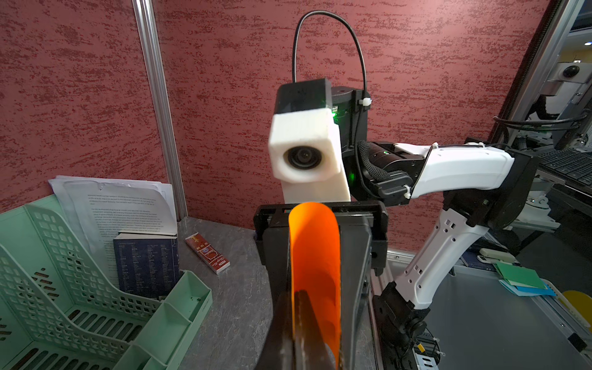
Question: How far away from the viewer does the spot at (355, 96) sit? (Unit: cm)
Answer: It's roughly 20.7cm from the lens.

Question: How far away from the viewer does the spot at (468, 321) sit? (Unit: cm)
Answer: It's roughly 56.1cm from the lens.

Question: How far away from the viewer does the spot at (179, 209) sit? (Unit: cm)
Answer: It's roughly 84.4cm from the lens.

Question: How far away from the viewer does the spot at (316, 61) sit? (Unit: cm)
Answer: It's roughly 58.5cm from the lens.

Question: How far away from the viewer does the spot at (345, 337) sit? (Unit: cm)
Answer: It's roughly 9.8cm from the lens.

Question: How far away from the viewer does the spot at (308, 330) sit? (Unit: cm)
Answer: It's roughly 7.1cm from the lens.

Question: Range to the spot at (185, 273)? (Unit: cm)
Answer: Maybe 51.8cm.

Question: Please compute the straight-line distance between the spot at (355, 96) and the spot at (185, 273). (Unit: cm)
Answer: Approximately 53.9cm.

